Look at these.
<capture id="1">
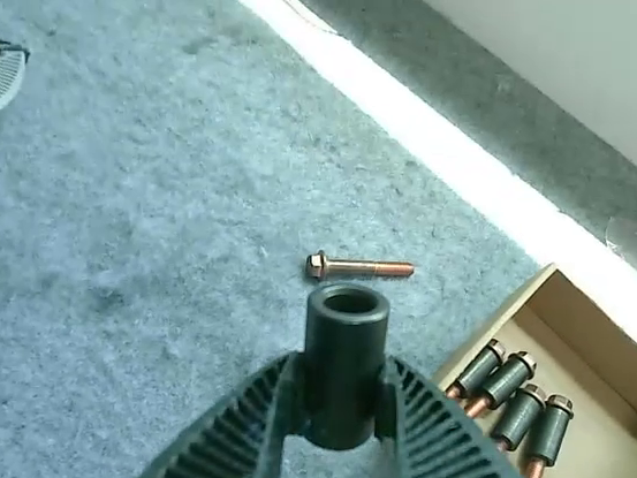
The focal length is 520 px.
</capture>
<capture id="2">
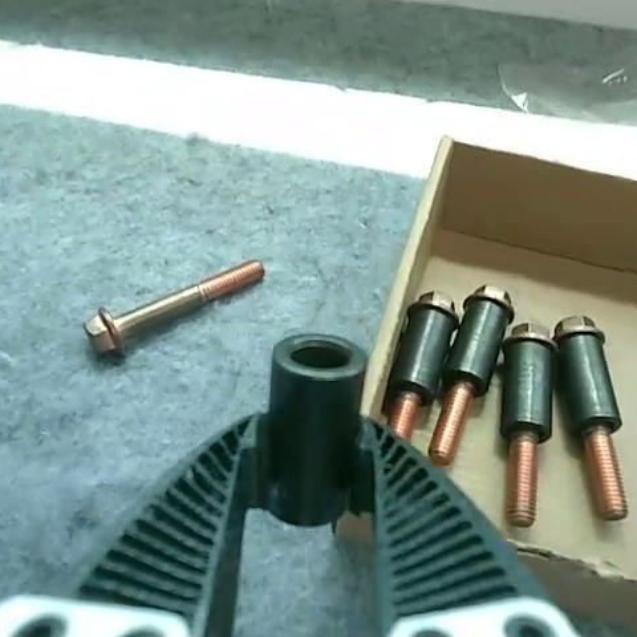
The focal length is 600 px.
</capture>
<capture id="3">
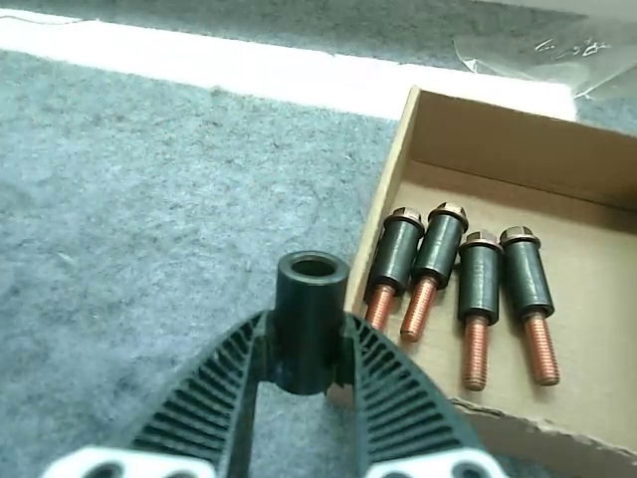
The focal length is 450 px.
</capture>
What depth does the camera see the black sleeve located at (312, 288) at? 11.0 centimetres
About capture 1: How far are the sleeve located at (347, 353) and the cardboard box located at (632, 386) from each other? 31.3 centimetres
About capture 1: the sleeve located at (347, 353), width 1.8 centimetres
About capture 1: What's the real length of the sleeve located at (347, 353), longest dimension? 4.1 centimetres
